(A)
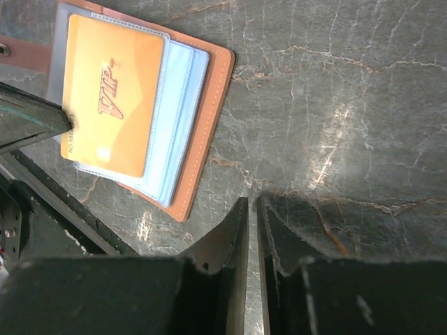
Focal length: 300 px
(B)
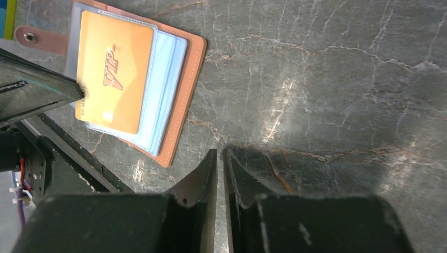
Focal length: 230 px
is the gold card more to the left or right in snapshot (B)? left
